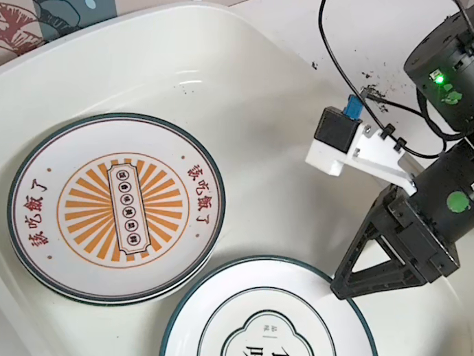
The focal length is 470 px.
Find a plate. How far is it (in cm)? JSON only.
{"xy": [117, 194], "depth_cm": 42.3}
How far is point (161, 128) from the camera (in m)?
0.458
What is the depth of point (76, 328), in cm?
37.7
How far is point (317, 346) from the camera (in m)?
0.406
